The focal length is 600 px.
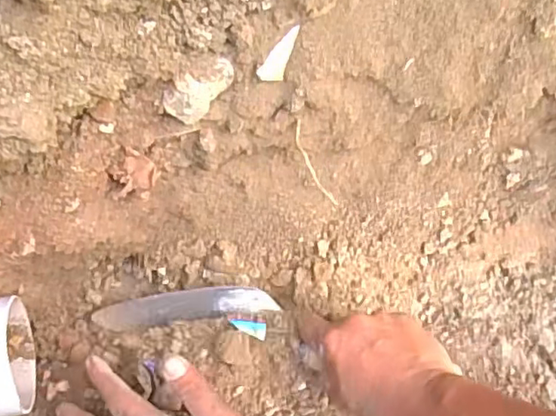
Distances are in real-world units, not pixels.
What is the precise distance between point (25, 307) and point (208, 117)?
231 millimetres

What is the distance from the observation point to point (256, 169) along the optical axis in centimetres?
47.4

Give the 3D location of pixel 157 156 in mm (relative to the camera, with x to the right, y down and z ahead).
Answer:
(-83, -35, 411)

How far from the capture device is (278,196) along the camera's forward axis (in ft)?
1.656

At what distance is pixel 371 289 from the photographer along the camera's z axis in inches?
22.60

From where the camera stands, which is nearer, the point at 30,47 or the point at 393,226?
the point at 30,47

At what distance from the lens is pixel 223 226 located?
508 mm

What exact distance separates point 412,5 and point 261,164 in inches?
6.41

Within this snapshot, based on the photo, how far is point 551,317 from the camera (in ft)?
1.905

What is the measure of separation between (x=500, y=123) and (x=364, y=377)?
0.236 metres

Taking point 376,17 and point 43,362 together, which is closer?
point 376,17

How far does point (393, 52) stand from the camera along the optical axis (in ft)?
1.332

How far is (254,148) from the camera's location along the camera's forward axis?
1.449 ft

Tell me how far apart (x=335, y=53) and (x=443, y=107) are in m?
0.119

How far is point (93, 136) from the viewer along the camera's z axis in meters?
0.364

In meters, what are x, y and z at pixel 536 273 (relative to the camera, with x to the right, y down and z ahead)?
(0.257, 0.065, 0.597)

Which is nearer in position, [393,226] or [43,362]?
[43,362]

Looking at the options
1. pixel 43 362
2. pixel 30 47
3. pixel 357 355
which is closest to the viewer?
pixel 30 47

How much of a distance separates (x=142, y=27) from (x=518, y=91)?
292 mm

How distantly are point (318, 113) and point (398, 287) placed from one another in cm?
22.6

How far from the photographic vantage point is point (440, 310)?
574mm

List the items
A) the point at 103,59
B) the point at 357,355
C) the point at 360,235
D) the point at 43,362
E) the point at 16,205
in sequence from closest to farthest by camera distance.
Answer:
the point at 103,59
the point at 16,205
the point at 357,355
the point at 43,362
the point at 360,235

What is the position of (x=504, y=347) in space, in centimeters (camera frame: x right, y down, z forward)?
(20.9, 12.8, 55.5)
